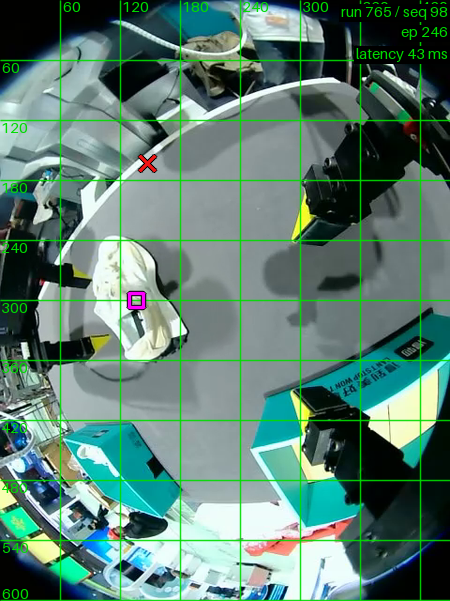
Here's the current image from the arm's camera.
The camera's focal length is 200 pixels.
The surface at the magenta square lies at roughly 12.1 inches from the camera.
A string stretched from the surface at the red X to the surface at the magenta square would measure 14.6 inches.
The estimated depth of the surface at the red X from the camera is 15.1 inches.
